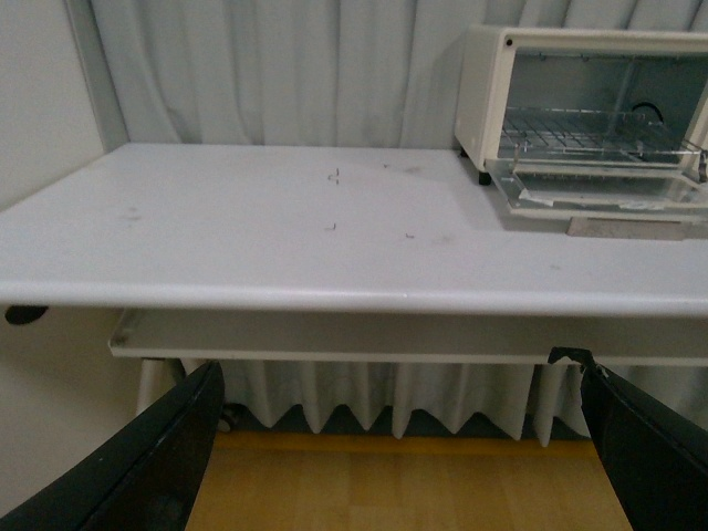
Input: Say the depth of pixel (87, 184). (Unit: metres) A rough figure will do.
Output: ~0.62 m.
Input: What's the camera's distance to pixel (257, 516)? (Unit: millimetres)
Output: ~886 mm.
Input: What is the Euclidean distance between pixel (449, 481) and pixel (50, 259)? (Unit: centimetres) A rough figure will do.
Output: ~84 cm.
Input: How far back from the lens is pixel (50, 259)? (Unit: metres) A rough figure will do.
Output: ~0.45 m.
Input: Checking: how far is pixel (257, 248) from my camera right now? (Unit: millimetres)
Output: ~481 mm.
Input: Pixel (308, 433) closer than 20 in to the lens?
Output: No.
